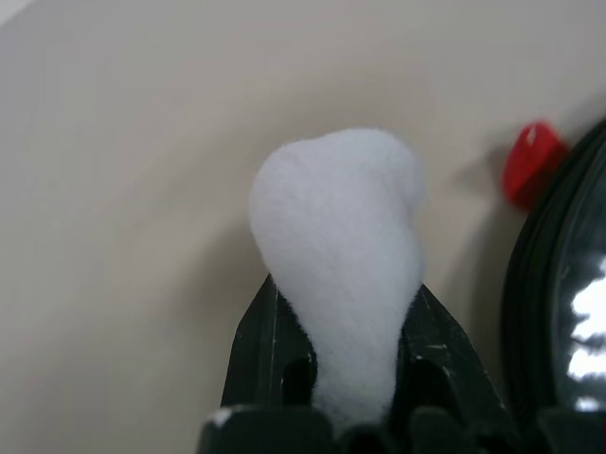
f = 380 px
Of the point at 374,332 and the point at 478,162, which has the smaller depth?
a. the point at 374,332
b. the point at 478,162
a
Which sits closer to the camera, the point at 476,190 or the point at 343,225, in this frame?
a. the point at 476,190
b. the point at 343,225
b
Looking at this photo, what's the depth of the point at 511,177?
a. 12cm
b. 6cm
a
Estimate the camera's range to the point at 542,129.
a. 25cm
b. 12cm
b
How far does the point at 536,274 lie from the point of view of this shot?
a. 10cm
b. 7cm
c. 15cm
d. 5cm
a
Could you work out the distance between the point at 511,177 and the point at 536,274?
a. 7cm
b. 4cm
b
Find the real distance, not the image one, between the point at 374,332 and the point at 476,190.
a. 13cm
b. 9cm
b
